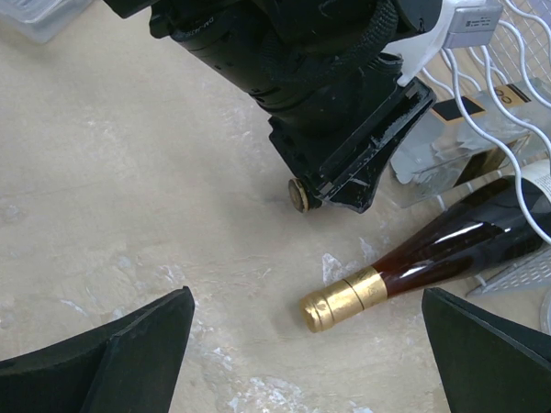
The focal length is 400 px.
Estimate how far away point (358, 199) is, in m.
0.31
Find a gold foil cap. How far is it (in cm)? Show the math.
Position in the image: (356, 293)
Edges: (304, 318), (382, 279)
Size in the image = sqrt((382 - 304)^2 + (318 - 279)^2) = 87 px
Real size: about 6.6 cm
Depth = focal length * real size / size in the image = 400 * 6.6 / 87 = 30.3 cm
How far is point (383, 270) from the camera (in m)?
0.31
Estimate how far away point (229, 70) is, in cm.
18.8
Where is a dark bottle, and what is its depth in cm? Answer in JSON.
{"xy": [480, 234], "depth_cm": 32.3}
